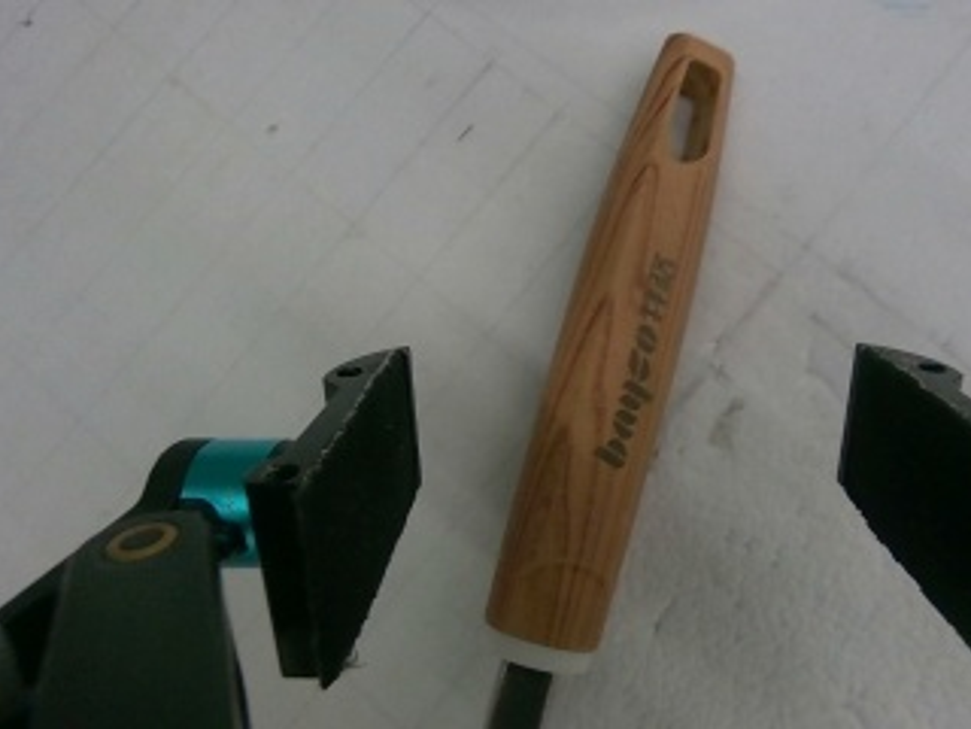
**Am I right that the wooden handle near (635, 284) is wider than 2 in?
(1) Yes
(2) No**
2

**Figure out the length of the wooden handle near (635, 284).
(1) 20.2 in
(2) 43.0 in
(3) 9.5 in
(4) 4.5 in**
4

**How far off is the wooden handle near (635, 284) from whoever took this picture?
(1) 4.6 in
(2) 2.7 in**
1

